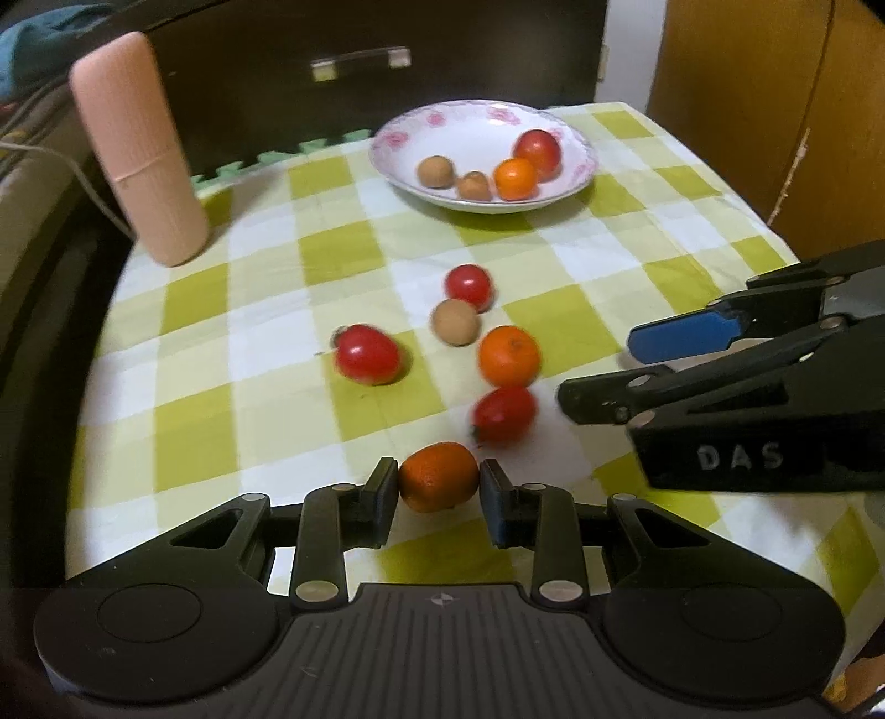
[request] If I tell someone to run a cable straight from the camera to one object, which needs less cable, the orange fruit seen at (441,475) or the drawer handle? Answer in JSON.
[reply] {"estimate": "the orange fruit"}
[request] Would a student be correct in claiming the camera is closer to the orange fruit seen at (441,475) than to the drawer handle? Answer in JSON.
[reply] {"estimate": "yes"}
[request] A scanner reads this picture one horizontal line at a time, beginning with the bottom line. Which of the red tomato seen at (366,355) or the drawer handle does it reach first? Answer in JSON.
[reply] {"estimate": "the red tomato"}
